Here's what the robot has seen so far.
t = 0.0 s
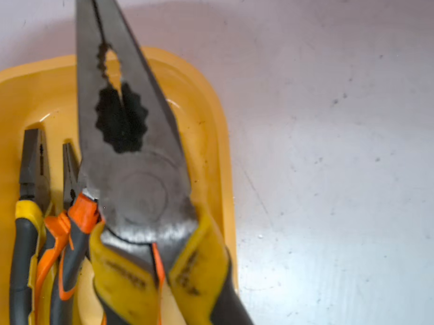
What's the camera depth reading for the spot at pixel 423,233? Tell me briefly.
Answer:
Roughly 0.250 metres.
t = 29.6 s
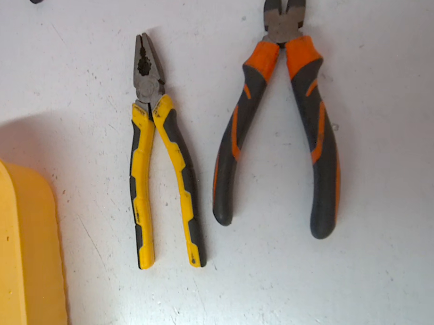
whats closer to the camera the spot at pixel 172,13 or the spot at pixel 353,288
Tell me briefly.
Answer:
The spot at pixel 353,288, it seems.
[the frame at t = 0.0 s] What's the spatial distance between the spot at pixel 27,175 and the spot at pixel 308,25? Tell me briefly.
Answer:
Somewhere around 0.215 metres.
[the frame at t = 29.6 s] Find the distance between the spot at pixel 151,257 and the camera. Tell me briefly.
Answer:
Estimated at 0.242 metres.
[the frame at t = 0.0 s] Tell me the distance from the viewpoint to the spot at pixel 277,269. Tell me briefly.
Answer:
It's roughly 0.248 metres from the lens.
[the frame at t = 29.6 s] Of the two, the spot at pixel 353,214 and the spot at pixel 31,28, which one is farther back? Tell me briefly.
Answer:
The spot at pixel 31,28 is further.
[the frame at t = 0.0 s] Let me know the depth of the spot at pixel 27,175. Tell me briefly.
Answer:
About 0.208 metres from the camera.
